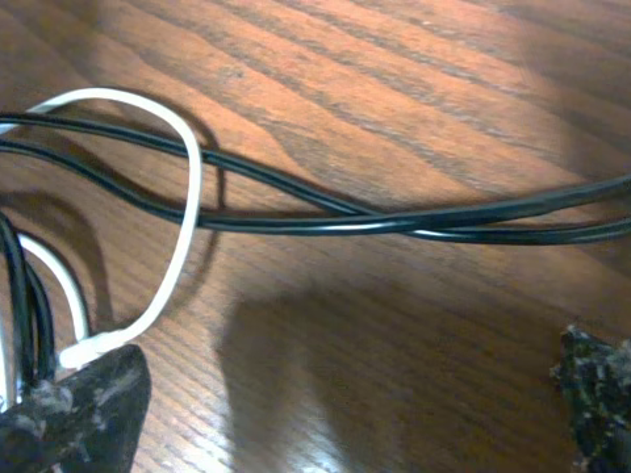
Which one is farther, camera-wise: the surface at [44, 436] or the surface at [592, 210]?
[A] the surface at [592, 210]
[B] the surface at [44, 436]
A
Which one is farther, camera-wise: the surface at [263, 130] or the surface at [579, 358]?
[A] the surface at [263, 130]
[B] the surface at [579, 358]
A
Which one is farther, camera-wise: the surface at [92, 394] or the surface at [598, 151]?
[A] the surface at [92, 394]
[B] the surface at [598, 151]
B
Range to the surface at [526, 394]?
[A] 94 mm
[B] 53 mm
A
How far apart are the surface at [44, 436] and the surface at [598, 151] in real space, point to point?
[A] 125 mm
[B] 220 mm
A
